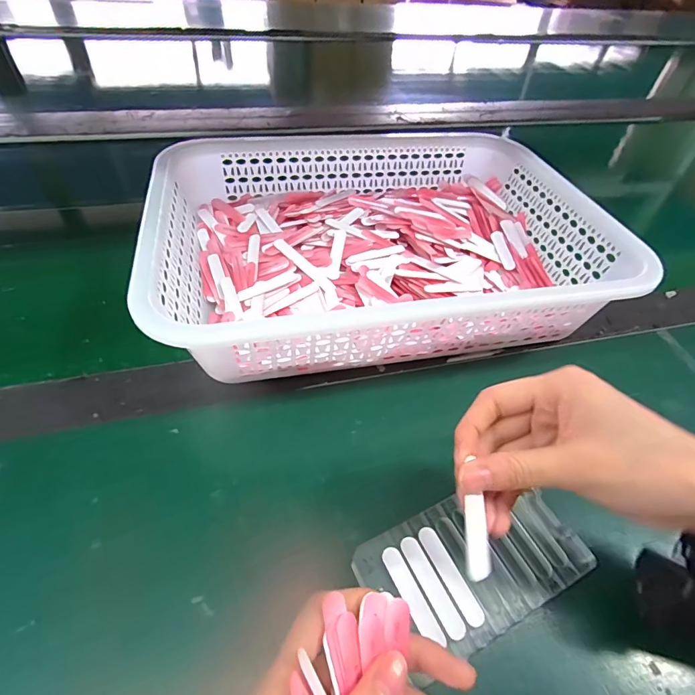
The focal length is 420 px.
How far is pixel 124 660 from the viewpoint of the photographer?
0.202m

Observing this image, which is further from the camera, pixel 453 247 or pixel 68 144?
pixel 68 144

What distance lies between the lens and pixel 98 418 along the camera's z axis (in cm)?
27.6

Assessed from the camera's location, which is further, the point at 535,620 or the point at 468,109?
the point at 468,109

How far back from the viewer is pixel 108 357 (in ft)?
1.037

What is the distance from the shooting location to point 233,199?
41.4 centimetres

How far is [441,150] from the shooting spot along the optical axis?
439mm

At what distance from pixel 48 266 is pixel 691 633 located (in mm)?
511

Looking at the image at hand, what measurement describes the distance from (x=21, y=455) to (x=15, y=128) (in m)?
0.492

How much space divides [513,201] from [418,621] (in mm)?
388

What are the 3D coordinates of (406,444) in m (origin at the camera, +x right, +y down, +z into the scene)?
(0.040, 0.066, 0.282)

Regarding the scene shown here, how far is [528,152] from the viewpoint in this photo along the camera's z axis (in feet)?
1.362

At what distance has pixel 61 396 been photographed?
0.921 ft

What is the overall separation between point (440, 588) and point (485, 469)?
0.080 m

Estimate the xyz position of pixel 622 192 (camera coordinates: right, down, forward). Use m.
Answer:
(0.970, -0.547, 1.465)

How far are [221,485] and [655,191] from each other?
1712mm

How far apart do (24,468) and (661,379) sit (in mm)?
456

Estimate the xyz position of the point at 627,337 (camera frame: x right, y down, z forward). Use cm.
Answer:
(24.1, -0.9, 35.7)

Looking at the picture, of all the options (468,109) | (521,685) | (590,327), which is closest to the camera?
(521,685)

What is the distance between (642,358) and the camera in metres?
0.343

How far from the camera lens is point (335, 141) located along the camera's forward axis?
1.344ft

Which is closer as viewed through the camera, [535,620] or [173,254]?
[535,620]

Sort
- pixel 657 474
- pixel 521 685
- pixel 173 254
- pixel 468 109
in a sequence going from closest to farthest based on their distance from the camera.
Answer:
1. pixel 657 474
2. pixel 521 685
3. pixel 173 254
4. pixel 468 109
